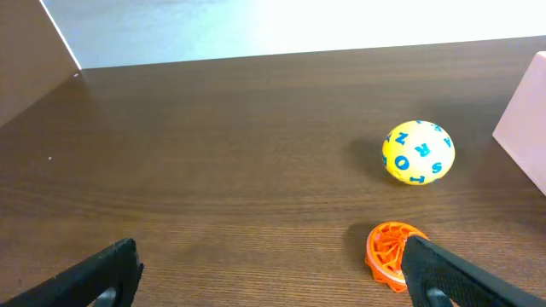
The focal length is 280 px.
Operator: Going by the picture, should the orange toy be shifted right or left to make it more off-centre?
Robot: right
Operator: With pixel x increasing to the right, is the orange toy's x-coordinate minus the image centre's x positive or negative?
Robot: positive
